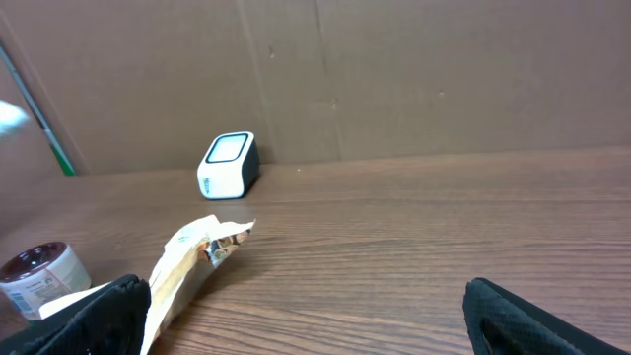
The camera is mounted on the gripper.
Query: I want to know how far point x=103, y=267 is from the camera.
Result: 0.461 m
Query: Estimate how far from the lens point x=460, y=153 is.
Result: 0.580 m
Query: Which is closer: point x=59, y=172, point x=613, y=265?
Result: Point x=613, y=265
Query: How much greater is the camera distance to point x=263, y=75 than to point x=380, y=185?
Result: 0.094 m
